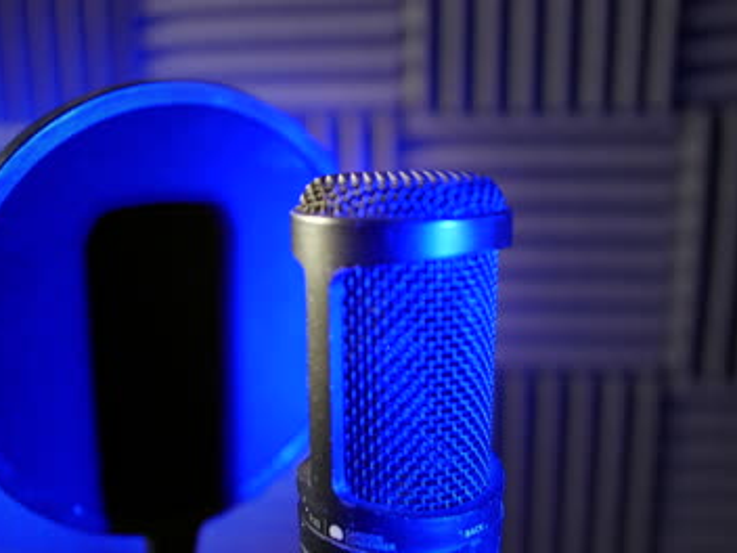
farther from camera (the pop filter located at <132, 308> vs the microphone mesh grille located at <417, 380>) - The pop filter.
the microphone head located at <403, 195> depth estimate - 22.4 cm.
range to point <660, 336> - 38.9 cm.
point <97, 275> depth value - 29.5 cm.
